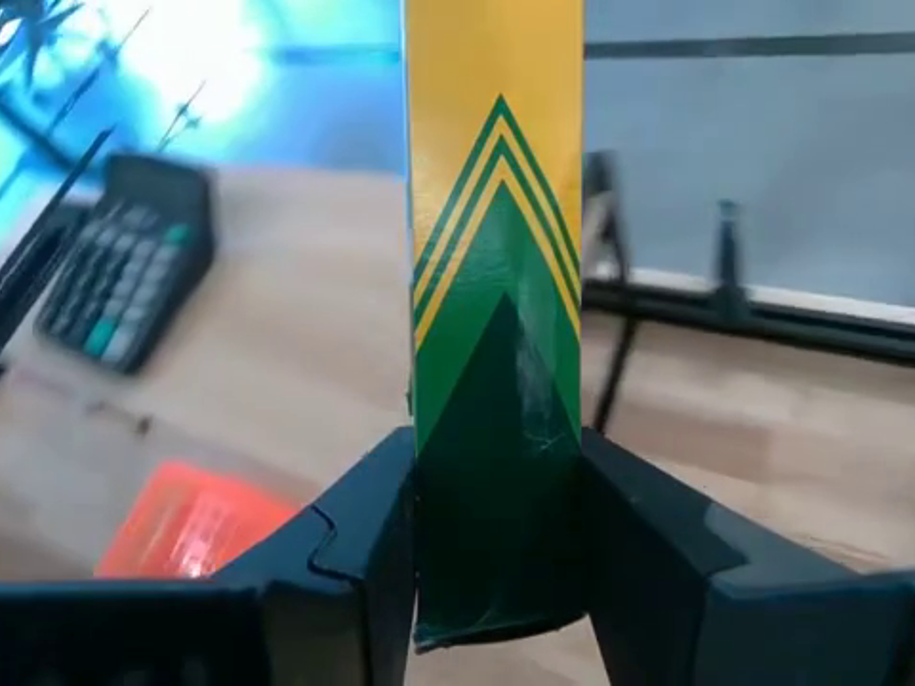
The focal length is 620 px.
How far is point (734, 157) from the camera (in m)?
1.440
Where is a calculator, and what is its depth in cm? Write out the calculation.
Position in the image: (143, 246)
Opposite edges: (87, 359), (182, 166)
Span in pixels = sqrt((182 - 87)^2 + (359 - 166)^2) = 215 px
Actual span: about 14.5 cm
Depth = focal length * actual span / span in pixels = 620 * 14.5 / 215 = 41.8 cm
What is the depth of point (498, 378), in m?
0.086
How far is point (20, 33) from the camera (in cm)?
223.8
